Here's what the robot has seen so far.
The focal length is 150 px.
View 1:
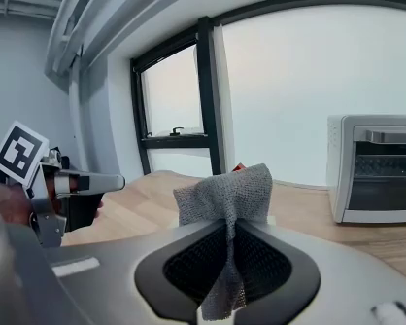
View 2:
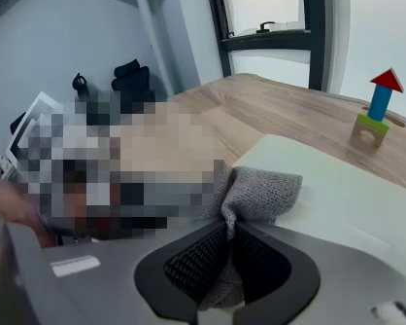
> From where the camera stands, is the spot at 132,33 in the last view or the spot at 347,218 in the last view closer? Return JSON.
{"result": "spot at 347,218 in the last view"}
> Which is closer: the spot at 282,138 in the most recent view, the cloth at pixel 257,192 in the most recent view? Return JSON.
{"result": "cloth at pixel 257,192 in the most recent view"}
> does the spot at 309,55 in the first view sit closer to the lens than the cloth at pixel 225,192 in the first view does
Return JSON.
{"result": false}
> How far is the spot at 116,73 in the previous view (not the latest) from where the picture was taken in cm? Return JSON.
{"result_cm": 121}
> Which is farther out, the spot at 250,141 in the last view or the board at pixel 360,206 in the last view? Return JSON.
{"result": "spot at 250,141 in the last view"}
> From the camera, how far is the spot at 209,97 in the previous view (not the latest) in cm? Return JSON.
{"result_cm": 90}
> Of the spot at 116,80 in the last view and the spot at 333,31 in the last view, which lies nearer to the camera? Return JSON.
{"result": "spot at 333,31 in the last view"}
